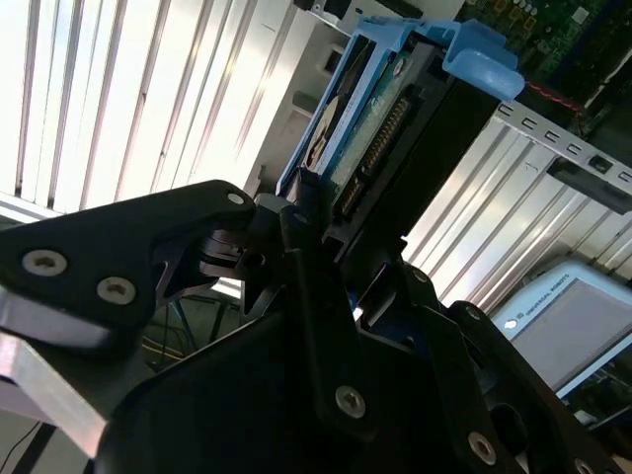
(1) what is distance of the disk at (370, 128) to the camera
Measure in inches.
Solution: Roughly 5.0 inches.
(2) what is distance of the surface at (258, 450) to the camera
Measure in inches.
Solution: Roughly 2.3 inches.
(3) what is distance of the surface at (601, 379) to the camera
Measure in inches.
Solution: Roughly 70.8 inches.
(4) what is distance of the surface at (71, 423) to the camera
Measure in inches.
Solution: Roughly 2.4 inches.
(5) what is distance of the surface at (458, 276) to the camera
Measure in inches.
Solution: Roughly 22.6 inches.
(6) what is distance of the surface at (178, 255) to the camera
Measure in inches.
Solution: Roughly 3.8 inches.
